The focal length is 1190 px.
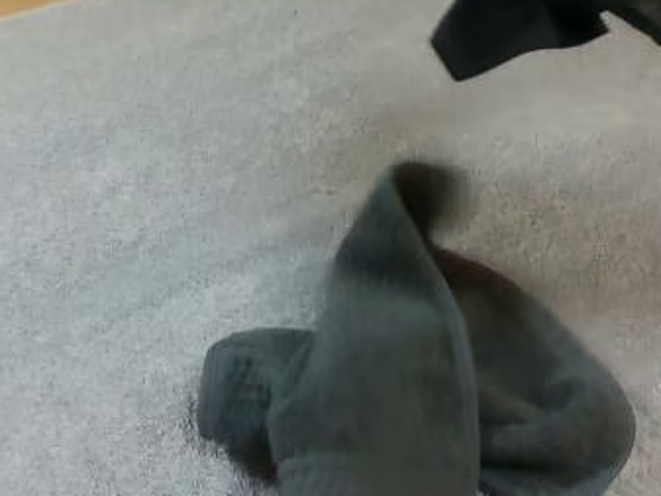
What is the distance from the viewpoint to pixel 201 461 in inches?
19.28

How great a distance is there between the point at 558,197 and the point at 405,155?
8.5 cm

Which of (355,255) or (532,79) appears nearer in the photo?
(355,255)

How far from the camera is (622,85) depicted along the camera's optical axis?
0.711 metres

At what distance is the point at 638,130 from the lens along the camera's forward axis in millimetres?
681

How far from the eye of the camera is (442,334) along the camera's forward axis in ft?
1.577

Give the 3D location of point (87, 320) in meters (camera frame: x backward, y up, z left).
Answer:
(-0.532, -0.032, 0.107)

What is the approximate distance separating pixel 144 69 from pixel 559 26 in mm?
303

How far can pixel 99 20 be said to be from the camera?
679 mm

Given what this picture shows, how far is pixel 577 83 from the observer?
2.314ft

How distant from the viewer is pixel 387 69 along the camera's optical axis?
27.05 inches

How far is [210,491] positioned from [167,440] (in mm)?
30

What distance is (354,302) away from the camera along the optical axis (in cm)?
49.7

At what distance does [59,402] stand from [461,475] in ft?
0.559

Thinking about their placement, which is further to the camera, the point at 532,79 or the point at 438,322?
the point at 532,79

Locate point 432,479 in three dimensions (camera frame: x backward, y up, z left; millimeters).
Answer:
(-444, -86, -38)

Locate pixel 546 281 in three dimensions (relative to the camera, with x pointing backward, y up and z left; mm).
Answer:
(-586, -17, -107)

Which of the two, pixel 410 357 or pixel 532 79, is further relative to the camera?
pixel 532 79

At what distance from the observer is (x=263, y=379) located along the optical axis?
472 mm

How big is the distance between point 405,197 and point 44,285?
0.186m

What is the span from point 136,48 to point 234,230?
14.6 centimetres
